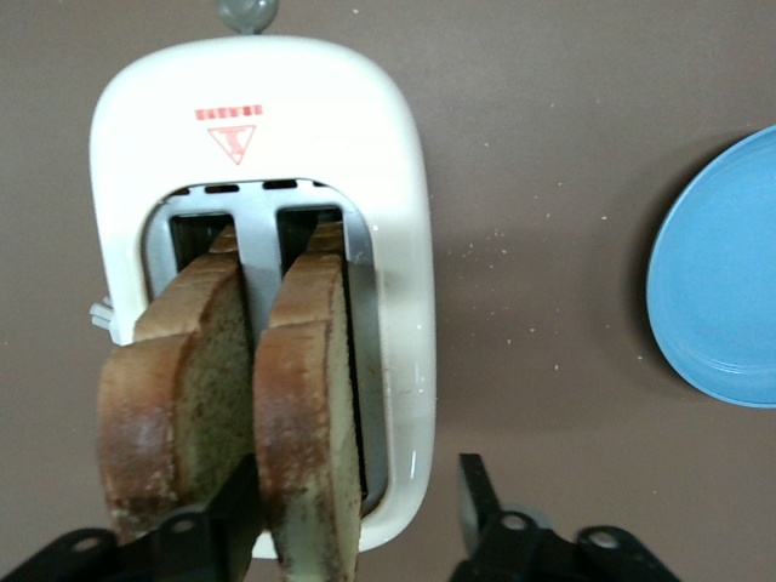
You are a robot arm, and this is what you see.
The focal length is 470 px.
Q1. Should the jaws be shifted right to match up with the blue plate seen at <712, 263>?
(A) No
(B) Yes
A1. (B)

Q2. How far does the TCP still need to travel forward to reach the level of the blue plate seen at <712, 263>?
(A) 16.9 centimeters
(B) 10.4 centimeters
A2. (A)

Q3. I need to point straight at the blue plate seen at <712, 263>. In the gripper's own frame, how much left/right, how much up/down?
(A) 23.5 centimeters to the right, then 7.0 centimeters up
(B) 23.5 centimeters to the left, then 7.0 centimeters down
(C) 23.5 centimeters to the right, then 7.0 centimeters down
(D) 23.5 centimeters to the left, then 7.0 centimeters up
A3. (A)

